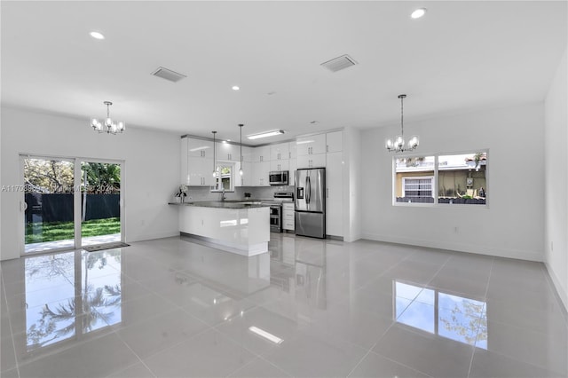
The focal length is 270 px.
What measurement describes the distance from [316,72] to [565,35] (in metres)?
2.52

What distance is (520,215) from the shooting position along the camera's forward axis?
196 inches

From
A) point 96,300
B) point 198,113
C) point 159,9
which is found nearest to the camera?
point 159,9

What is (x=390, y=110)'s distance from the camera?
17.1ft

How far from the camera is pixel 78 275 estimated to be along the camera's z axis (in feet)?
13.5

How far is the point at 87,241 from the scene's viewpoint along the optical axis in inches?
245

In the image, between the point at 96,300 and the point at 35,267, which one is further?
the point at 35,267

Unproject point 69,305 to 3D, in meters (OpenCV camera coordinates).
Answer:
(-2.44, 1.33, 3.06)

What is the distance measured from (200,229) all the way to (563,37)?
6690mm

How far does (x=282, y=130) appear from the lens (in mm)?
6758

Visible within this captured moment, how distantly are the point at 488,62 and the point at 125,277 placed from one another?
567 cm

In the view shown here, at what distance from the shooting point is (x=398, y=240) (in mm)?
6430

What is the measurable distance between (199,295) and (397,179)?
17.3ft

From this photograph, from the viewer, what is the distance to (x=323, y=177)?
22.7 ft

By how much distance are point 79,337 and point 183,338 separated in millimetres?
939

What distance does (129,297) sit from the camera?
3.26m

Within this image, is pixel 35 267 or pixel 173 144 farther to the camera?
pixel 173 144

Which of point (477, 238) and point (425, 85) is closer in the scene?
point (425, 85)

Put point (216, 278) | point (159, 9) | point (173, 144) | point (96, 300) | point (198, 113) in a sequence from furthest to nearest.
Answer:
point (173, 144)
point (198, 113)
point (216, 278)
point (96, 300)
point (159, 9)

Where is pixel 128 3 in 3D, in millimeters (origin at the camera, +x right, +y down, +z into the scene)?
(-1267, -1505, 2186)

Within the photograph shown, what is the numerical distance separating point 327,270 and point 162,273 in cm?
258

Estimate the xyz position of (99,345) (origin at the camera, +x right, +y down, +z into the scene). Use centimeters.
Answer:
(-156, 132, 227)

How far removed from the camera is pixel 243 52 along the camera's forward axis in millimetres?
2982
